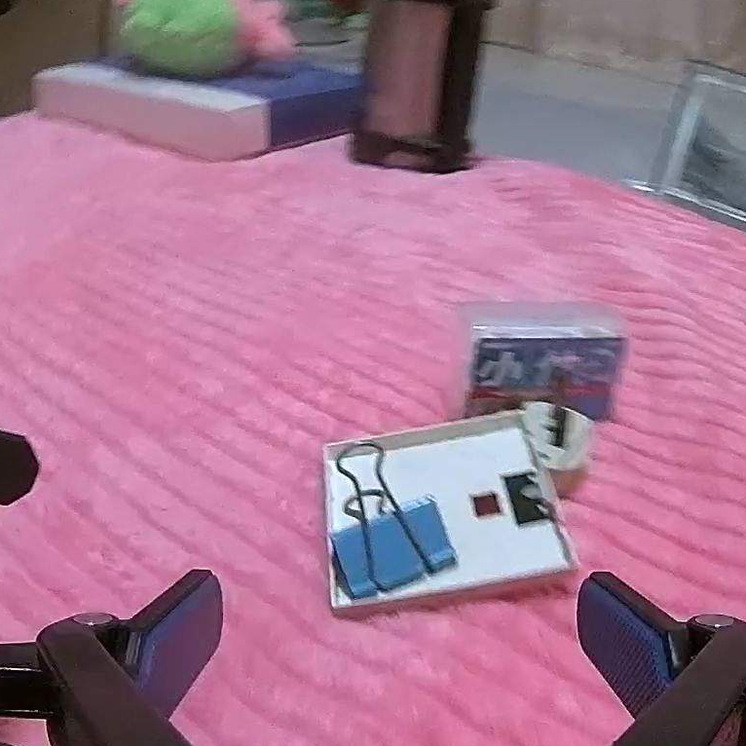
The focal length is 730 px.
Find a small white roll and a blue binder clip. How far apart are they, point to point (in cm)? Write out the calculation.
Small white roll: at (557, 432), depth ≈ 31.2 cm
Blue binder clip: at (391, 540), depth ≈ 25.5 cm
Difference in the image plane ≈ 8.0 cm
Depth difference = 31.2 − 25.5 = 5.7 cm
Distance = √(difference in the image plane² + depth difference²) = √(8.0² + 5.7²) = 9.8 cm
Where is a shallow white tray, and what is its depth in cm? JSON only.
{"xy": [489, 447], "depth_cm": 30.5}
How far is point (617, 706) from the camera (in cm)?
21.6
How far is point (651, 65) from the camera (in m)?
1.784
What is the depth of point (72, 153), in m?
0.658
